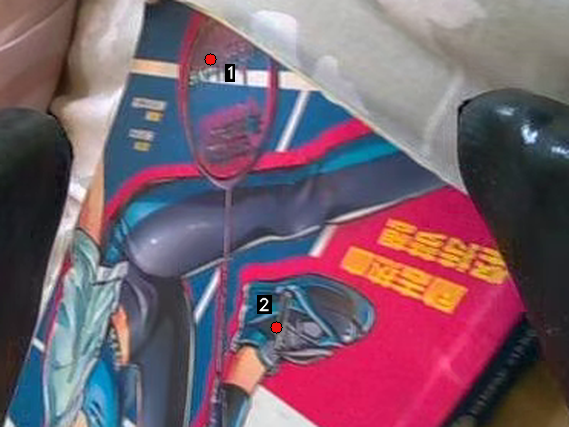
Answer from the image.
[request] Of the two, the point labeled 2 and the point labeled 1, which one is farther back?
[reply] the point labeled 1
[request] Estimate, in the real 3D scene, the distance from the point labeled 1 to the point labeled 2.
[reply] 88 millimeters
